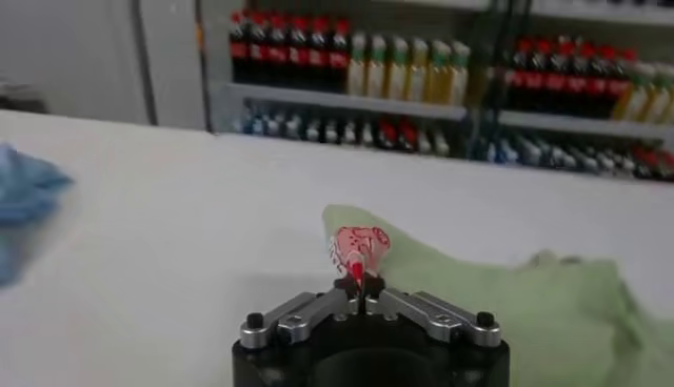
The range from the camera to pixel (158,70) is 74.7 in.
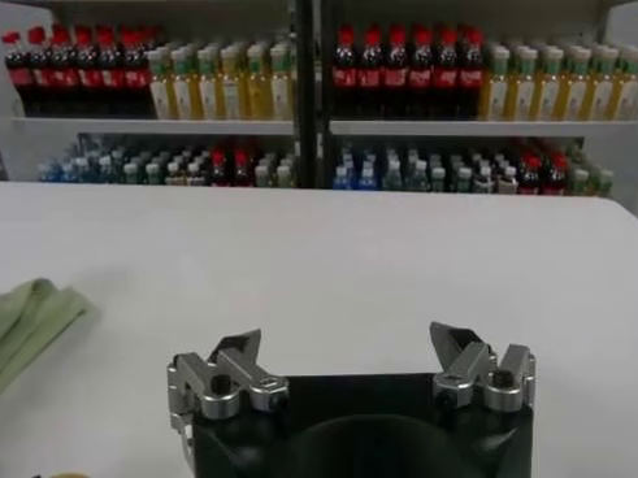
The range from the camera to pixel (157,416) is 11.8 in.
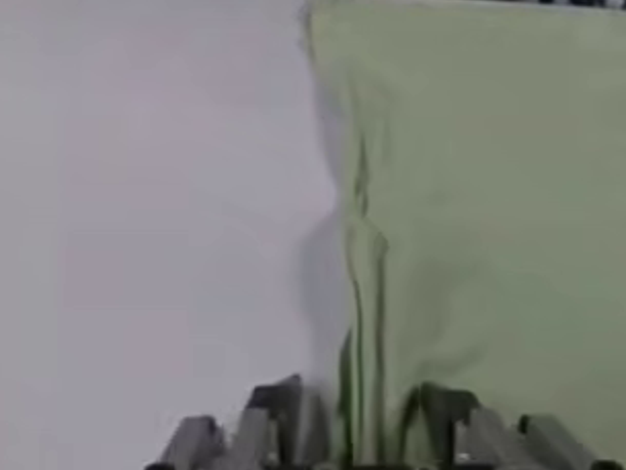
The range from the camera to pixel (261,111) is 17.0 in.
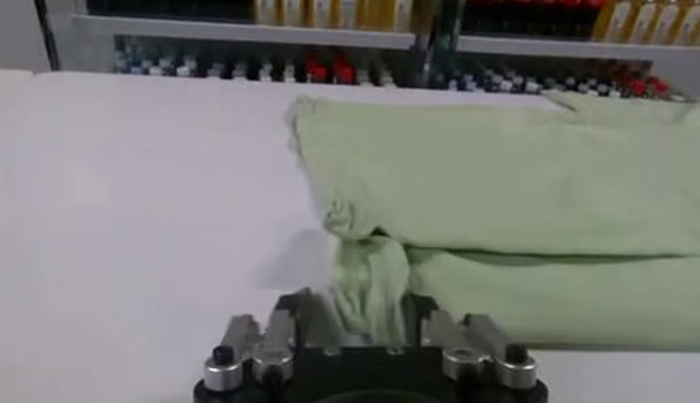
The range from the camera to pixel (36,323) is 8.6 in.
